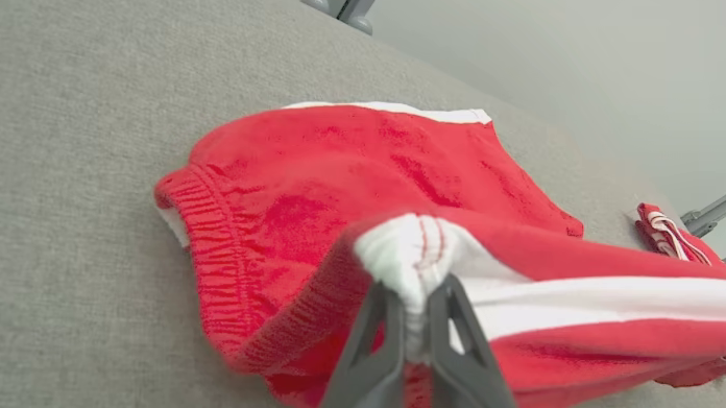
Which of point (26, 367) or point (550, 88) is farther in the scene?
point (550, 88)

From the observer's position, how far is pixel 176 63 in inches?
11.58

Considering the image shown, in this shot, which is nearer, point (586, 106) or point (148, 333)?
point (148, 333)

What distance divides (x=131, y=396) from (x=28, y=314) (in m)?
0.044

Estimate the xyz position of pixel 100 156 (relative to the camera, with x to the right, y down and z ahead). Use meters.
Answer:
(-0.110, -0.020, 0.234)

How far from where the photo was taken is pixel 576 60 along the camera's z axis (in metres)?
0.838

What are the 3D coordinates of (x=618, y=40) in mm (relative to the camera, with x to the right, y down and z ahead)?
(416, -269, 810)

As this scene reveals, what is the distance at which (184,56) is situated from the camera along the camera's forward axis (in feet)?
0.988

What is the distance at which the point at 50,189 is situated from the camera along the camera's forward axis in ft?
0.702

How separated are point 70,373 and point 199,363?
4.2 centimetres

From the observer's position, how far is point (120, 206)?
0.733 ft

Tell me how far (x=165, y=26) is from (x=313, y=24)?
0.133m

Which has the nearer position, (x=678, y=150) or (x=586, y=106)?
(x=586, y=106)

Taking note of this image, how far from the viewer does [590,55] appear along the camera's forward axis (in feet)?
2.731

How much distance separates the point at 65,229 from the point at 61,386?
61 mm

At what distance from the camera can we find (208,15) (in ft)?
1.130

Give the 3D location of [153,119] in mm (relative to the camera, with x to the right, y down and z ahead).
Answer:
(-98, -39, 261)

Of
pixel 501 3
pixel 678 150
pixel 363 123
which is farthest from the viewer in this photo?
pixel 678 150

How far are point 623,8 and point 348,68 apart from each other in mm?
596

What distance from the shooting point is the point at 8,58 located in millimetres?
244

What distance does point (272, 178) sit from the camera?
228mm

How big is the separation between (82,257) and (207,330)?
58 mm

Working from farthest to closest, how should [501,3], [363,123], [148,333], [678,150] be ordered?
[678,150] → [501,3] → [363,123] → [148,333]
